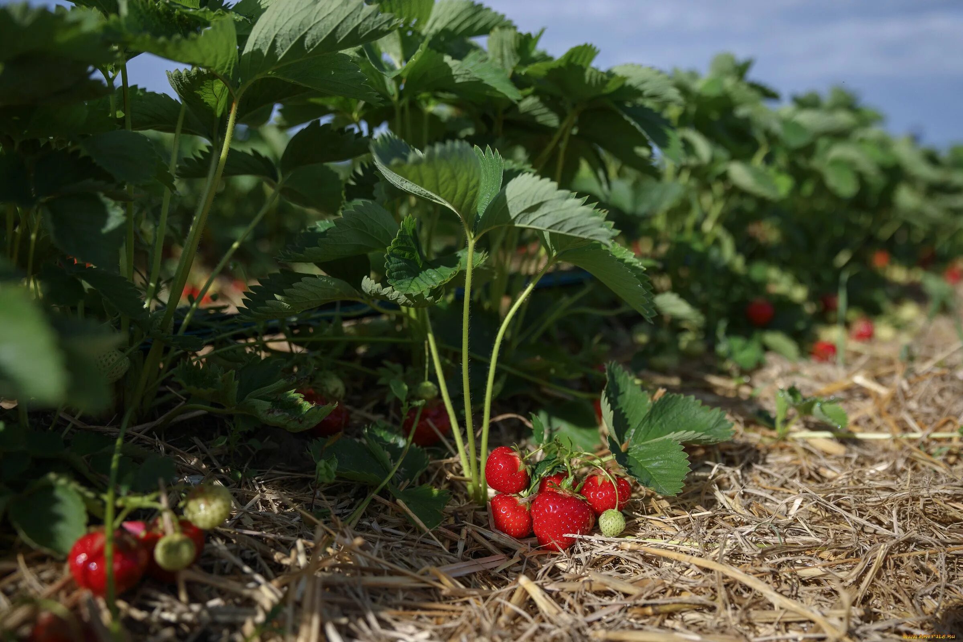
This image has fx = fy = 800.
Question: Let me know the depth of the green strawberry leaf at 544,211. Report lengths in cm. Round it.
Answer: 40

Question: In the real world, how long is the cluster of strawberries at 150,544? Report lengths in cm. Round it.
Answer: 8

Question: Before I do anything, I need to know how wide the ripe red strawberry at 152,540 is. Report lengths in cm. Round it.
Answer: 3

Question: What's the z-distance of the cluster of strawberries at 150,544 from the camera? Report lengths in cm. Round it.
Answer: 37

